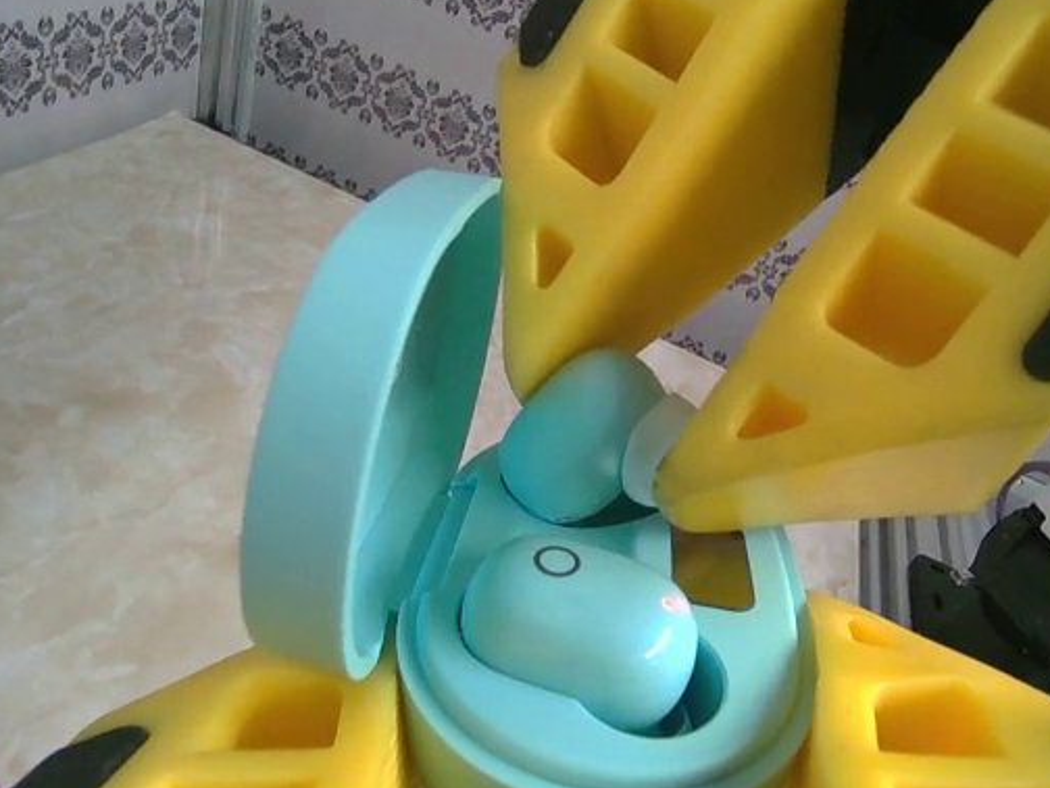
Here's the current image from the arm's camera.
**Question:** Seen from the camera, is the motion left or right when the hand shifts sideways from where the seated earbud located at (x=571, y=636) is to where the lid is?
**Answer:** left

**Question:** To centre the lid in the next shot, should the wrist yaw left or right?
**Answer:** left

